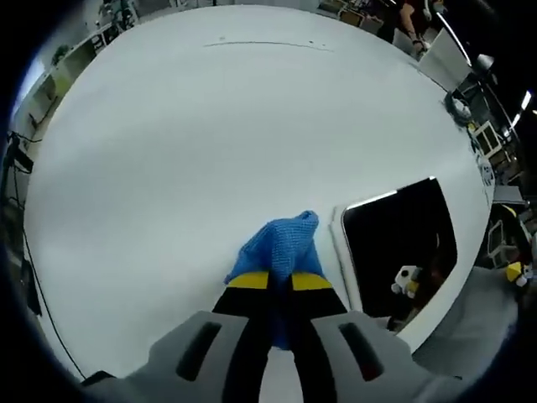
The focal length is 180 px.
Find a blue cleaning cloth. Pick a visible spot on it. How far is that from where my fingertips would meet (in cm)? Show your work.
Where the fingertips would meet: at (271, 269), depth ≈ 12.4 cm
Blue cleaning cloth: at (282, 249), depth ≈ 11.2 cm
Ahead = object depth - fingertip depth = 11.2 - 12.4 = -1.2 cm
Right of the fingertips ≈ 0.7 cm
Down from the fingertips ≈ -1.9 cm
Total distance = √(ahead² + right² + down²) = √((-1.2)² + 0.7² + (-1.9)²) = 2.4 cm
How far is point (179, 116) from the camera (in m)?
0.17
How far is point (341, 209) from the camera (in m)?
0.16
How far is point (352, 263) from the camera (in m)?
0.14
